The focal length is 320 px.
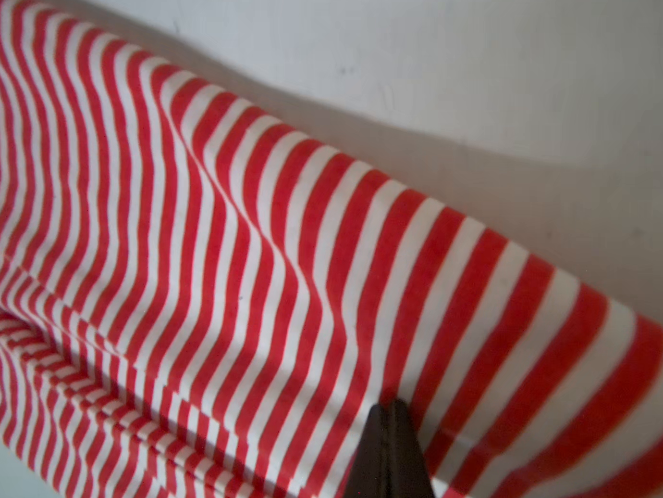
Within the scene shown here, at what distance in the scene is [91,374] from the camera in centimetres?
15.0

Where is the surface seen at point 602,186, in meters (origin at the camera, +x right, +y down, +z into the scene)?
(0.055, -0.012, 0.057)

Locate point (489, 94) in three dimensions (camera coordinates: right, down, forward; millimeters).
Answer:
(33, -31, 62)

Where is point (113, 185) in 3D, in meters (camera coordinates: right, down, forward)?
(-0.068, -0.019, 0.115)

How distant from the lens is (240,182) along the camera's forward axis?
8.7cm

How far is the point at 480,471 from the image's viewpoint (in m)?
0.075

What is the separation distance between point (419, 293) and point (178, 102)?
0.252 feet

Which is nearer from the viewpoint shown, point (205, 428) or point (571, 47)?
point (571, 47)

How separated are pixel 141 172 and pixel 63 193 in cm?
4.1

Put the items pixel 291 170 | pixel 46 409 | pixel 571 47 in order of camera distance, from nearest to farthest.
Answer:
1. pixel 571 47
2. pixel 291 170
3. pixel 46 409

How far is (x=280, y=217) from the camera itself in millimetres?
86

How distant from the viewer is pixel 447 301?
0.228 ft

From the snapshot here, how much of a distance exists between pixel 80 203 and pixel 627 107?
0.158 meters

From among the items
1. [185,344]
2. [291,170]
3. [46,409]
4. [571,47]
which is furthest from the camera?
[46,409]

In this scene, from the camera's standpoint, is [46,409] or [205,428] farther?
[46,409]

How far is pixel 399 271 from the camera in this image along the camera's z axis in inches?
2.90

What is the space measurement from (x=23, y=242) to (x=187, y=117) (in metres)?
0.100

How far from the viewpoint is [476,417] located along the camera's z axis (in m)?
0.072

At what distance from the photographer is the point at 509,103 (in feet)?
0.200

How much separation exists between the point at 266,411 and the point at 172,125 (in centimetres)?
8.4

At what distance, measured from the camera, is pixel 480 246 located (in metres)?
0.065

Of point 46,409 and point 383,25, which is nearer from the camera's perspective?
point 383,25

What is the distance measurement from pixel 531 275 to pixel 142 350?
0.416 feet
